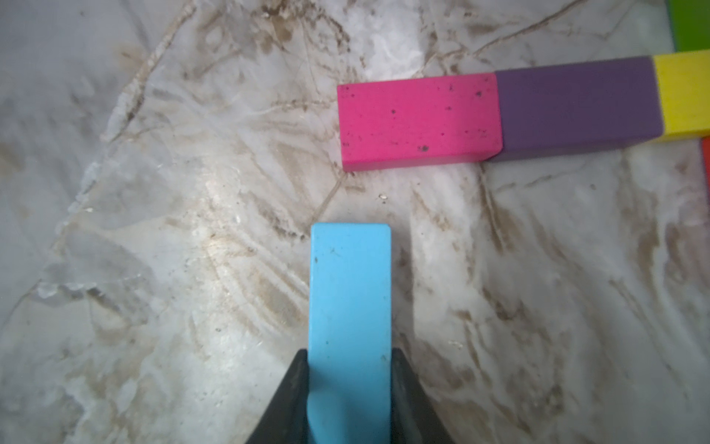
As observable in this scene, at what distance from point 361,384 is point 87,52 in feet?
0.56

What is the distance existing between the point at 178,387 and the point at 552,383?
15.5 centimetres

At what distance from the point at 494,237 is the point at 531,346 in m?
0.04

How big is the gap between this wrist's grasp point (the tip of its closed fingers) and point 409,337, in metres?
0.03

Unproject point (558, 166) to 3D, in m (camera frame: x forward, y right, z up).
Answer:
(0.107, 0.089, 0.022)

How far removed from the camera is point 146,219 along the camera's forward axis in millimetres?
106

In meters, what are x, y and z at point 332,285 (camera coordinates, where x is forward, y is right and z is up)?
(0.086, -0.006, -0.021)

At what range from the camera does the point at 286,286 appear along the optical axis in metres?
0.10

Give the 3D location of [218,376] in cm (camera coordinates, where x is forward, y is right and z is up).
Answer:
(10.3, -5.5, -6.1)

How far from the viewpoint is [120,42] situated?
11.0 centimetres

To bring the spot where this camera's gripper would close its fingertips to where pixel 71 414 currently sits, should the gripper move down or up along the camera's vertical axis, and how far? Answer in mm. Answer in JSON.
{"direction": "down", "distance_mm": 25}

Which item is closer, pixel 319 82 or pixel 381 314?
pixel 381 314

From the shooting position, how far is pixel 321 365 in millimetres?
84

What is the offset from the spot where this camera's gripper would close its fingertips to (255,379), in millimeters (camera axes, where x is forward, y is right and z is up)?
(8, -40, -11)

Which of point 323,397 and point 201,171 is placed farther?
point 201,171

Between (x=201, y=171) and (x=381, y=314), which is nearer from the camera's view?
(x=381, y=314)

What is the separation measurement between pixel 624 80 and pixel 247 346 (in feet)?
0.58

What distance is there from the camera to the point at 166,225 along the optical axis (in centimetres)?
10.6

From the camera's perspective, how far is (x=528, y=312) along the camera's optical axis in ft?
0.34

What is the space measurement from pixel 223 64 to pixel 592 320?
0.19 m

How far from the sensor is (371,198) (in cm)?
10.6

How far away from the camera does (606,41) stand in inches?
4.29

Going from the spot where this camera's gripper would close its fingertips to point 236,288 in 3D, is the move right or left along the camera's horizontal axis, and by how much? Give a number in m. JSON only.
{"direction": "left", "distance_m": 0.049}

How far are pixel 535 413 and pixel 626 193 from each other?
94 millimetres

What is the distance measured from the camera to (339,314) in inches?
3.37
